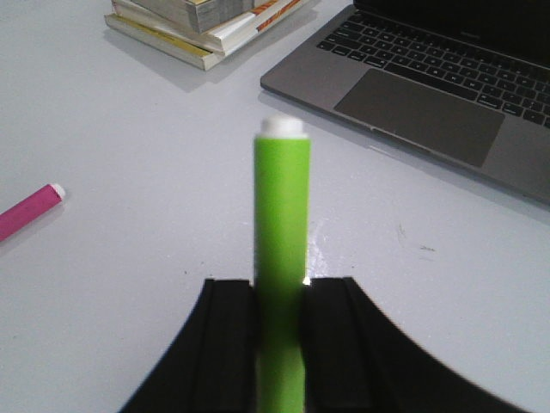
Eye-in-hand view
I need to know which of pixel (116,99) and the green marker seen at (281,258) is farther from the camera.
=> Pixel (116,99) sits farther back.
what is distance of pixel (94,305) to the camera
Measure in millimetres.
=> It's about 271mm away.
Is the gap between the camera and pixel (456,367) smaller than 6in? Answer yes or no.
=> No
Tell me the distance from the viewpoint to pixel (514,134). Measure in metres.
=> Roughly 0.379m.
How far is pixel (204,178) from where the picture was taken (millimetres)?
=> The depth is 346mm.
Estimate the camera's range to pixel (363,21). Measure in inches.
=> About 20.0in from the camera.
